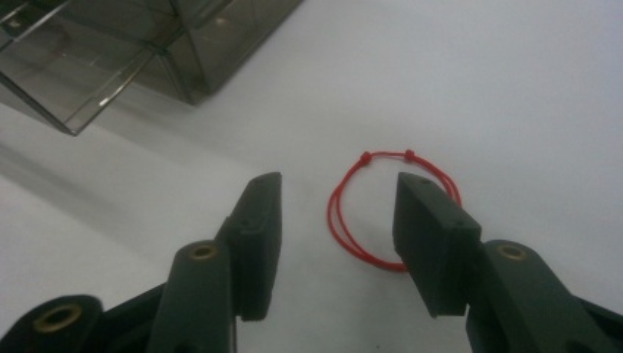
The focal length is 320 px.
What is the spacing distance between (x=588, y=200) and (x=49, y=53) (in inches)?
7.74

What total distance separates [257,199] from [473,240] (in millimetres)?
50

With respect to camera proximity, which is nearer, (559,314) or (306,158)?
(559,314)

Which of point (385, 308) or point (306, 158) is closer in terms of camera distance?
point (385, 308)

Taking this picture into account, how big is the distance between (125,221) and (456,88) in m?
0.17

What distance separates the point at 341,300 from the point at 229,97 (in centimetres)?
11.0

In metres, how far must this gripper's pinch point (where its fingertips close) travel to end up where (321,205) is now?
0.02

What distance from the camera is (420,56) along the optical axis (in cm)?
17.6

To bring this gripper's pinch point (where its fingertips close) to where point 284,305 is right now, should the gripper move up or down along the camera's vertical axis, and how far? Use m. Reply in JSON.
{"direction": "down", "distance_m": 0.038}

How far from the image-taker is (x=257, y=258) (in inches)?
2.64

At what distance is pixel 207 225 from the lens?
12.6cm

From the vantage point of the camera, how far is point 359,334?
0.10 metres

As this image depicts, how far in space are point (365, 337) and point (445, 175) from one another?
7.2 cm

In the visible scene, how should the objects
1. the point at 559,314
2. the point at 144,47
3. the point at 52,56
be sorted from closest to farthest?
the point at 559,314 → the point at 52,56 → the point at 144,47

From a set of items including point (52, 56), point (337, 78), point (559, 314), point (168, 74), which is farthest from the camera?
point (337, 78)

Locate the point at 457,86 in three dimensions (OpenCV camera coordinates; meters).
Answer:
(0.075, -0.046, 0.163)

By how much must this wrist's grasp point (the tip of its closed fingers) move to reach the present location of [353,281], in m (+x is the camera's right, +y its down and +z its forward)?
(0.006, 0.031, 0.001)

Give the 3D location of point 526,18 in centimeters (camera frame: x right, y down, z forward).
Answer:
(13.1, -9.6, 19.2)

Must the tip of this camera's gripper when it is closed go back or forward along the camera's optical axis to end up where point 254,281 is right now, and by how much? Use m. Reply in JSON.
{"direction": "back", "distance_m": 0.044}

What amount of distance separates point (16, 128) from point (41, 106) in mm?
89

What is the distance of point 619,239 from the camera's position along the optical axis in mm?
119

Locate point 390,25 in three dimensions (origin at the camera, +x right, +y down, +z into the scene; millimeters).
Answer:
(48, -91, 192)

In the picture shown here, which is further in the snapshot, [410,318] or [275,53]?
[275,53]

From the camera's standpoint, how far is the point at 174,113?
157 millimetres

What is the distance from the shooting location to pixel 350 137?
0.15 m

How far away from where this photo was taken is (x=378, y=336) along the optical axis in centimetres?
10.4

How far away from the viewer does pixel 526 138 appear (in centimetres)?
14.4
